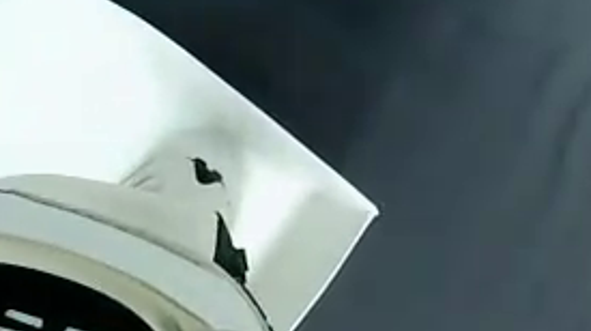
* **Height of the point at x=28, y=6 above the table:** 144 millimetres
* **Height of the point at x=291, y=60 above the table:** 0 millimetres
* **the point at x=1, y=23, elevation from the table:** 143 millimetres
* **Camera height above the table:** 363 millimetres
